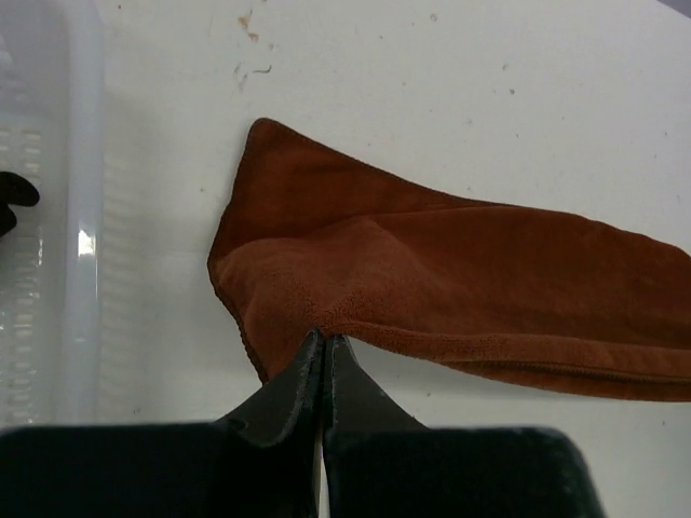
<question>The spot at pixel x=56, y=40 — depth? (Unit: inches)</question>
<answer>The depth is 10.9 in.</answer>
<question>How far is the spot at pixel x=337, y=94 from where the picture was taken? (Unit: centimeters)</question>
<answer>It's about 35.1 cm away.</answer>
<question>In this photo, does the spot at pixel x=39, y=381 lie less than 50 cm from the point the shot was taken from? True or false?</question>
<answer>true</answer>
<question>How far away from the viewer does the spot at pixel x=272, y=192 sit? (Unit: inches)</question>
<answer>Around 12.4 in.</answer>
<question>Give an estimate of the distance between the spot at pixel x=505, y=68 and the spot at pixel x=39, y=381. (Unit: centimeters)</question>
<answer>About 47.4 cm.</answer>
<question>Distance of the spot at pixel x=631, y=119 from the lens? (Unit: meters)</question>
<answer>Approximately 0.498 m.</answer>
